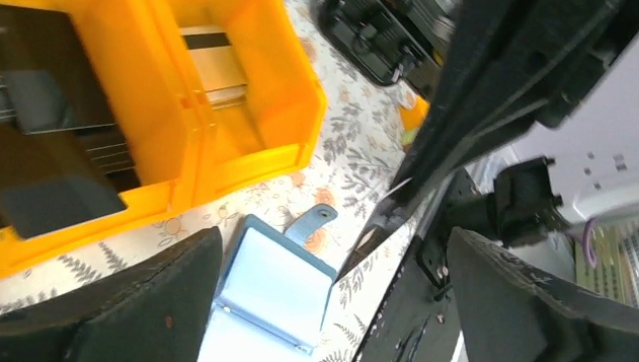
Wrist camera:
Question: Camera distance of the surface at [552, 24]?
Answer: 14.1 cm.

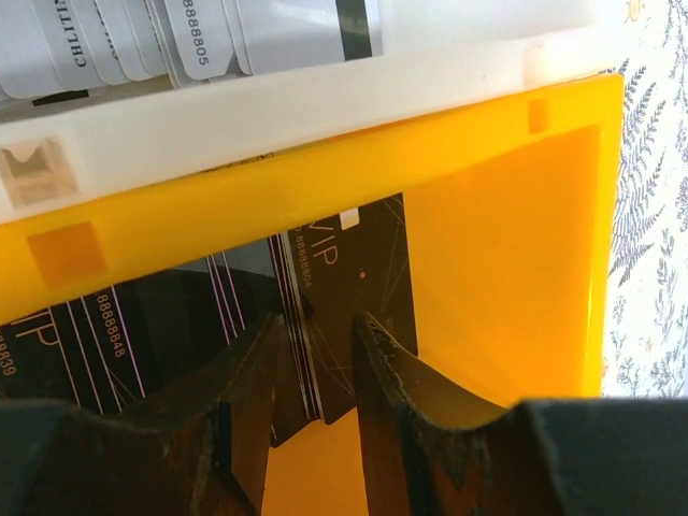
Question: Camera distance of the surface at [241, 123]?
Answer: 6.1 cm.

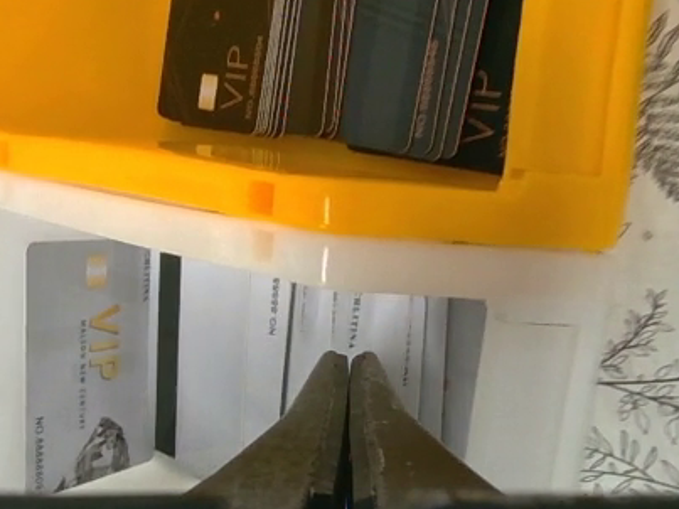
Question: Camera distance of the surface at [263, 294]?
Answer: 23.4 cm.

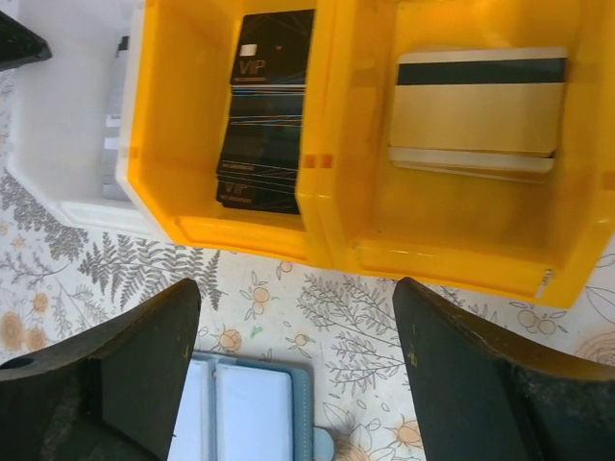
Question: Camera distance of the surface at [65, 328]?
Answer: 37.9 cm.

